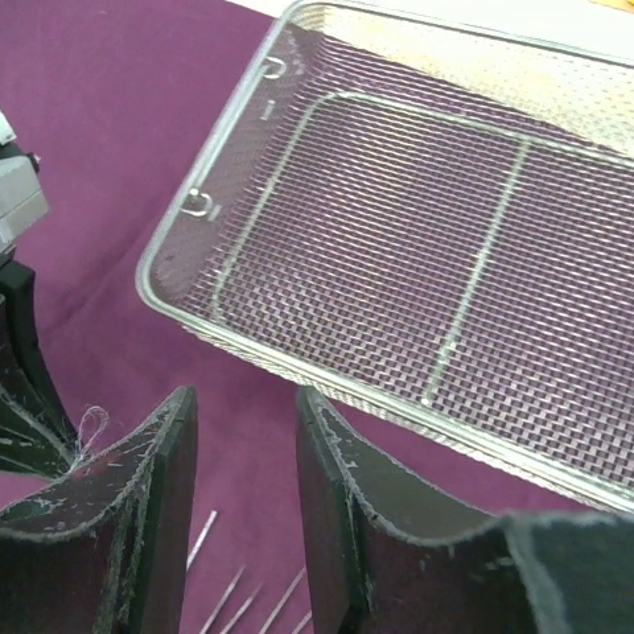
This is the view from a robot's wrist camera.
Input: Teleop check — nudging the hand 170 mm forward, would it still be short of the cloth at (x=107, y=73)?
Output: yes
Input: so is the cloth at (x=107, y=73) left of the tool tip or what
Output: yes
